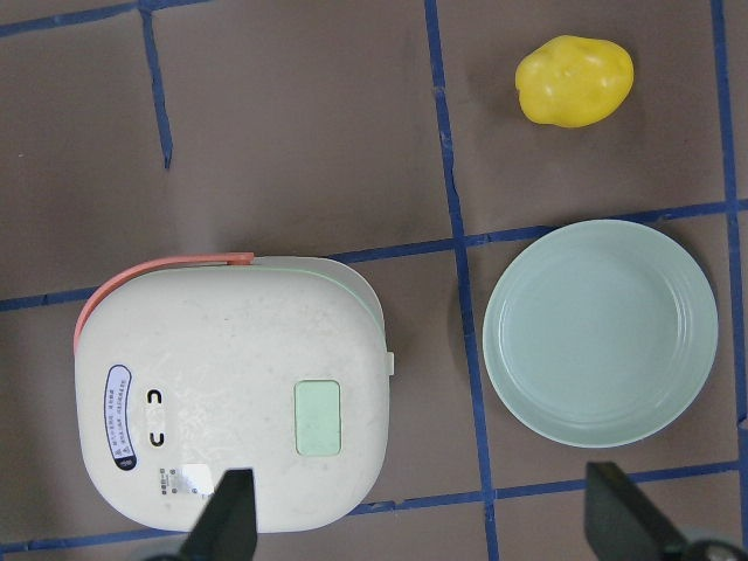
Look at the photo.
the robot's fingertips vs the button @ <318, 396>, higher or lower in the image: lower
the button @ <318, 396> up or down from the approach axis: down
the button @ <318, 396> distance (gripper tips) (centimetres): 15.4
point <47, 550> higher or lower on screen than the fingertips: lower
